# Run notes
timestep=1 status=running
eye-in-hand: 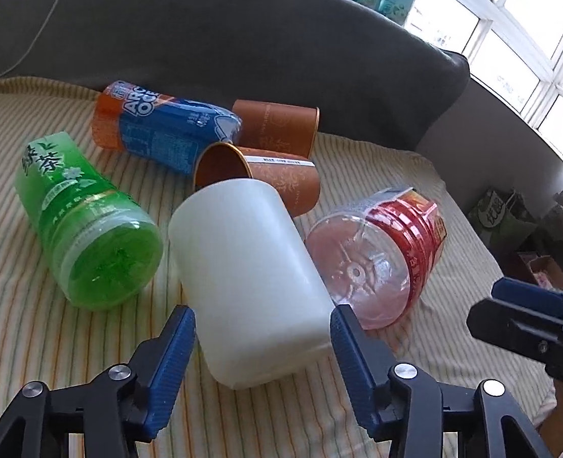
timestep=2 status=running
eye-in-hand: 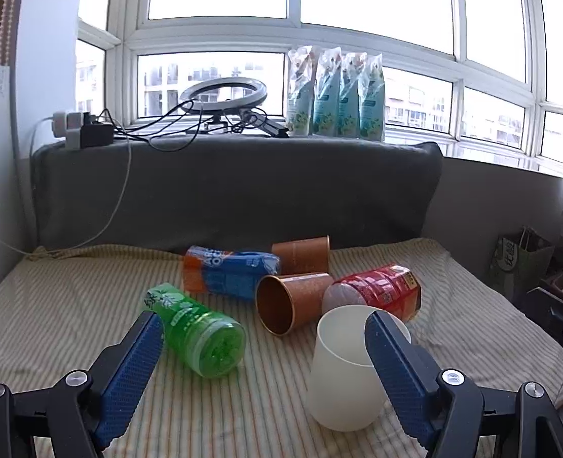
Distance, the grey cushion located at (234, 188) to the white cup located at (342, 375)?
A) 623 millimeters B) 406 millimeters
B
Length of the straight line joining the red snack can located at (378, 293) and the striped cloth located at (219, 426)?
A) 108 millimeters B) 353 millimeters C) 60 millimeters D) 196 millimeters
D
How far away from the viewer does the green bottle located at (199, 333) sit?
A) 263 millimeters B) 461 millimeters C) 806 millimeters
A
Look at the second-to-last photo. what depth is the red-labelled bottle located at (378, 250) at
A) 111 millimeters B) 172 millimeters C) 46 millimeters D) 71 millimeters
B
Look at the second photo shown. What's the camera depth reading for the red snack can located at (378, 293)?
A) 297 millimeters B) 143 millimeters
A
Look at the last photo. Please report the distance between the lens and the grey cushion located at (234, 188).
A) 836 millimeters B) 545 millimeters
B
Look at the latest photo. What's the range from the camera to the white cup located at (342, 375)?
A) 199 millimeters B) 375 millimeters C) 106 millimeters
A
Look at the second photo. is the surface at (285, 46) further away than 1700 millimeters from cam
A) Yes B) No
B
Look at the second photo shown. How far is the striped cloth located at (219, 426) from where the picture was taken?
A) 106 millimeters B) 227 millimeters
B
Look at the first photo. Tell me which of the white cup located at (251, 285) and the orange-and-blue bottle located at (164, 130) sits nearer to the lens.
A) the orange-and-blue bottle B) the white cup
B
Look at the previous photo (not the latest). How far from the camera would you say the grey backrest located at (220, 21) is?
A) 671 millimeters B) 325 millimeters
B
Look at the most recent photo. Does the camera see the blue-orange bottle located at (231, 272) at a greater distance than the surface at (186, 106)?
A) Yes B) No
B
